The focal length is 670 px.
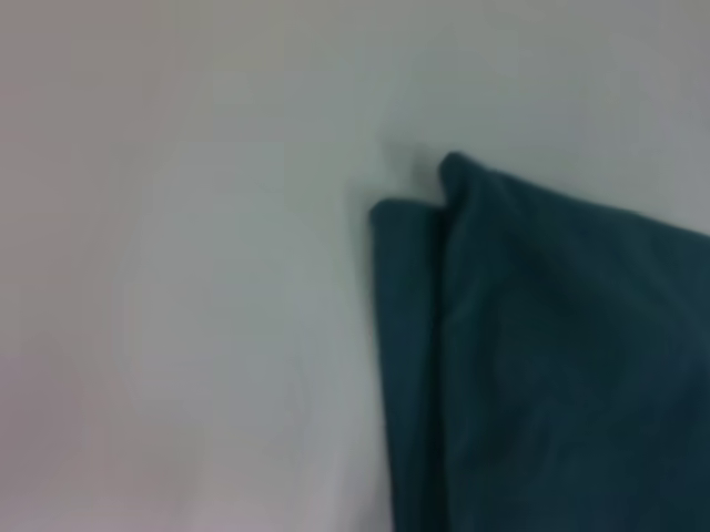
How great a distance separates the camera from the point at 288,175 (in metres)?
0.266

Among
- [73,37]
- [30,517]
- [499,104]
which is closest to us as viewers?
[30,517]

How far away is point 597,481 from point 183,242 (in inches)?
7.44

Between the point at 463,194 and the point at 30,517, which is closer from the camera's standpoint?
the point at 30,517

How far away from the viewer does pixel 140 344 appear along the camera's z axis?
0.220 meters

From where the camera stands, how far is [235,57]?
0.895ft

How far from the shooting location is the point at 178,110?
0.253 metres

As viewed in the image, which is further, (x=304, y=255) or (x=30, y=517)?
(x=304, y=255)

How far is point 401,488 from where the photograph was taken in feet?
0.807

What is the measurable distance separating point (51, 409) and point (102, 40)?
13.2cm

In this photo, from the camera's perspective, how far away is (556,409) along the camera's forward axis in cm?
27.3

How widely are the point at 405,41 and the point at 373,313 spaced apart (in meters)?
0.137

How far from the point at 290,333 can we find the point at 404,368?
48 millimetres

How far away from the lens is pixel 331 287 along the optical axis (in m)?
0.259

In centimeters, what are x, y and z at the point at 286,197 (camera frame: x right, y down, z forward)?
(-2.4, -2.8, 26.2)

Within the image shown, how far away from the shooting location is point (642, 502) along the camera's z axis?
0.933 feet

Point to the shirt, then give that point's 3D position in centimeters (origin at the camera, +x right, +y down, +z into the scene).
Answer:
(533, 354), at (7.6, 3.5, 27.6)

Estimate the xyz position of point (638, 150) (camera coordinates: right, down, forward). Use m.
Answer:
(0.159, -0.065, 0.373)
